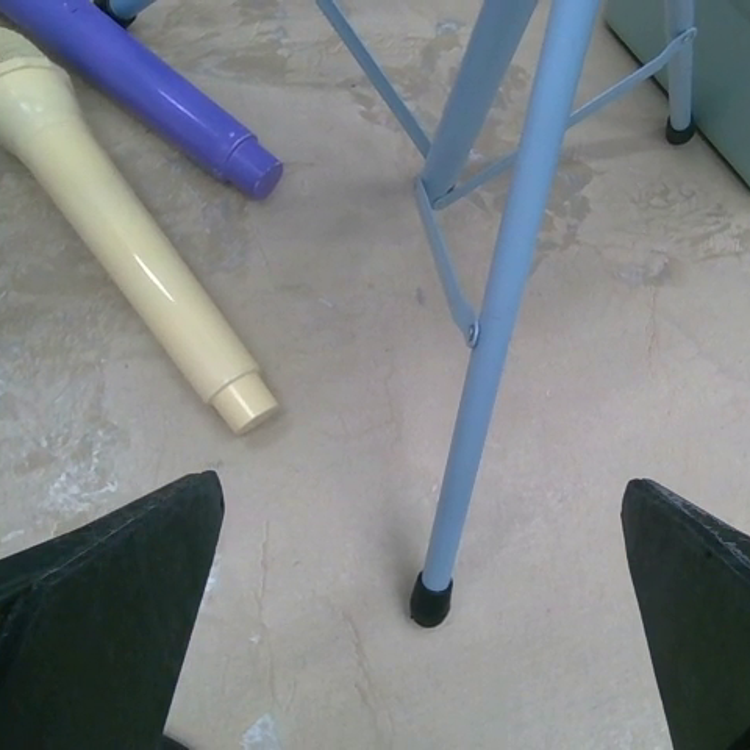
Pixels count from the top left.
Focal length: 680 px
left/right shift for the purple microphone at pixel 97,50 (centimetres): 18.0 to the left
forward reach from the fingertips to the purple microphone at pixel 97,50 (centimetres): 28.1
